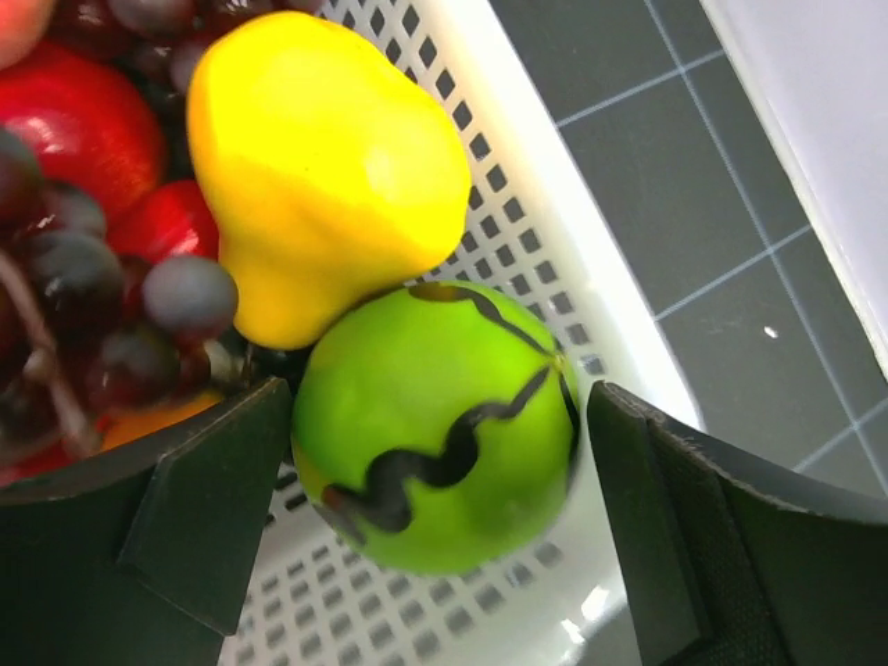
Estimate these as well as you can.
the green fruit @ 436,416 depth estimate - 11.9 cm
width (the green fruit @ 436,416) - 6.9 cm
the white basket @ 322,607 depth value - 17.9 cm
